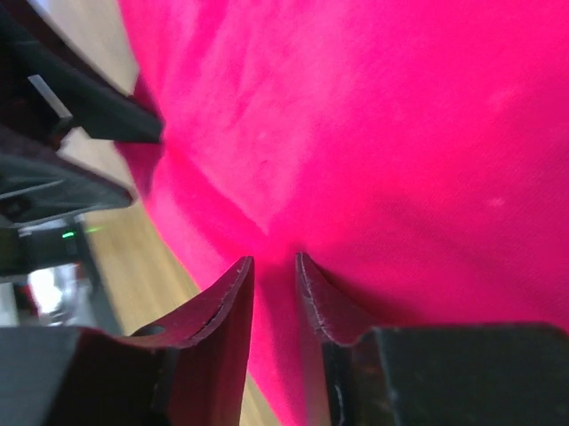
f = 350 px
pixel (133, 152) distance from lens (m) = 0.256
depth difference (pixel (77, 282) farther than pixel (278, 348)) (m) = 0.438
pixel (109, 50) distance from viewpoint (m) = 0.307
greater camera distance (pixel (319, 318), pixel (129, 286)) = pixel (129, 286)
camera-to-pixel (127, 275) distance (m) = 0.380
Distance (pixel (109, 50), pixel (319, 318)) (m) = 0.327
